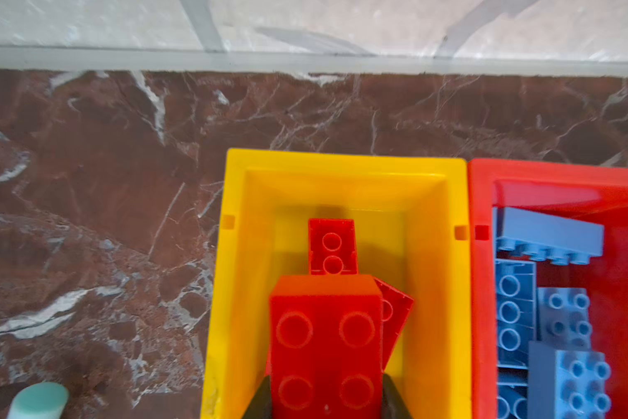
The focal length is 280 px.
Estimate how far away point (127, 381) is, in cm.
20.1
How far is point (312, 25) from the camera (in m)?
0.222
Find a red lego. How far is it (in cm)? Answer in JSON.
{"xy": [324, 309], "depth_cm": 6.8}
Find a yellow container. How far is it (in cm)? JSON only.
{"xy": [401, 197], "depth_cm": 17.4}
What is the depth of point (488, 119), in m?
0.221
